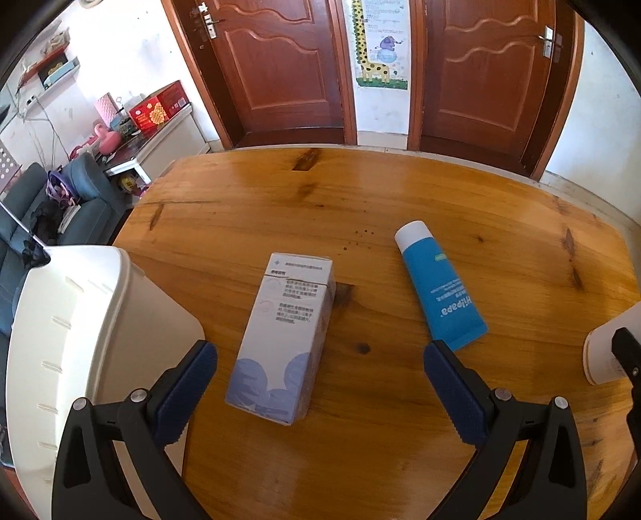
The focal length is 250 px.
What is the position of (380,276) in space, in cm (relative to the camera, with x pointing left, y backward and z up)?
(-4.0, -15.5, -0.1)

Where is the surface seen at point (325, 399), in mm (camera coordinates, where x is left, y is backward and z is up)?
(-4, -126, -70)

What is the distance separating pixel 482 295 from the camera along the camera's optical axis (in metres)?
0.136

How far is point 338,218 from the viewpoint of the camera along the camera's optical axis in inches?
7.19

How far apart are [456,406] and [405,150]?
56.25 inches

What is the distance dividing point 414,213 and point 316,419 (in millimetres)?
157

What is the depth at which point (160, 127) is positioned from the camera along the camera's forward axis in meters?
1.020

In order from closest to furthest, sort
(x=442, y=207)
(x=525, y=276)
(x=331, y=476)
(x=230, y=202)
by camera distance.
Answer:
(x=331, y=476)
(x=525, y=276)
(x=442, y=207)
(x=230, y=202)

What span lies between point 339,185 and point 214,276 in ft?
0.413

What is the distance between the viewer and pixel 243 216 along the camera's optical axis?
0.658ft

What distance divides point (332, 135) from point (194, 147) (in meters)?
0.905

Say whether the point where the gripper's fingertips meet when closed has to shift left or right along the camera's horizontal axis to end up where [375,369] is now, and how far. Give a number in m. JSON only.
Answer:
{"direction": "right", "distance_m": 0.033}

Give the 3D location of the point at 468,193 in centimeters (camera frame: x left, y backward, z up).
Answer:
(-13.0, -17.7, 7.0)

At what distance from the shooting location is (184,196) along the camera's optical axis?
0.235 metres

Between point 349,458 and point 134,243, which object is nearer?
point 349,458

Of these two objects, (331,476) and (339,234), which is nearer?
(331,476)

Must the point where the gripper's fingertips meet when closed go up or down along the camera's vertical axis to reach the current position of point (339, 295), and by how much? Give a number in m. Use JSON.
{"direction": "up", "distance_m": 0.022}

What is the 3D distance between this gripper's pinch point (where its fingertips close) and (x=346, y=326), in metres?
0.022

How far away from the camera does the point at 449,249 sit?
0.156 metres

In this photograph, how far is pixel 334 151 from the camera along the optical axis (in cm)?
22.7

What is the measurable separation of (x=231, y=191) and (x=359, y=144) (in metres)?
1.270

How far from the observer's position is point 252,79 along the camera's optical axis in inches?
45.05

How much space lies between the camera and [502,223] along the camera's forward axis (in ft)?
0.518

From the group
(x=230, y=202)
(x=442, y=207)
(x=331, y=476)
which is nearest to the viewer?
(x=331, y=476)

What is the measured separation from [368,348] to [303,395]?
0.162 feet

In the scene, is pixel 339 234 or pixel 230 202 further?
pixel 230 202

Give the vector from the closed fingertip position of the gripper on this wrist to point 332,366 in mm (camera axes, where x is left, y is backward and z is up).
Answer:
(-9, -3, -18)
